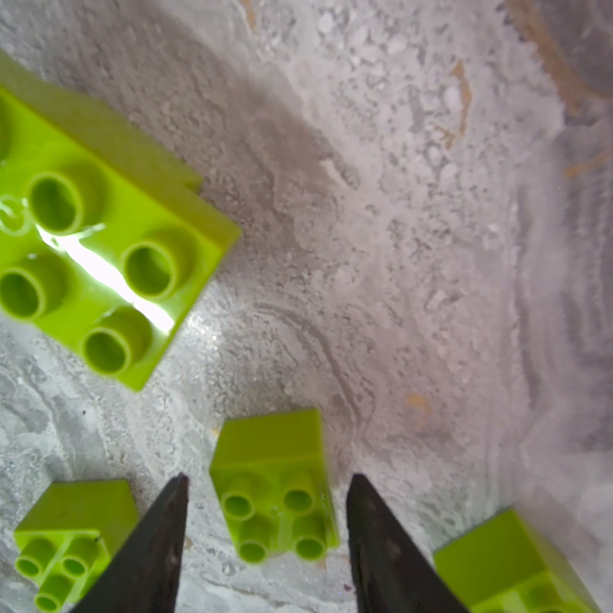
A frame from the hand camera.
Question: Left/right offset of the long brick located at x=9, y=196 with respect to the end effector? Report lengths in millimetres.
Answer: left 41

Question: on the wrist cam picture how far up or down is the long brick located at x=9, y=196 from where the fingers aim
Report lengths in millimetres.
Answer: up 77

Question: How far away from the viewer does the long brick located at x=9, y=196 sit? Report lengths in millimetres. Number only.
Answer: 55

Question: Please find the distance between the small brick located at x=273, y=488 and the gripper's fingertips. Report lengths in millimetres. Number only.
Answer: 4

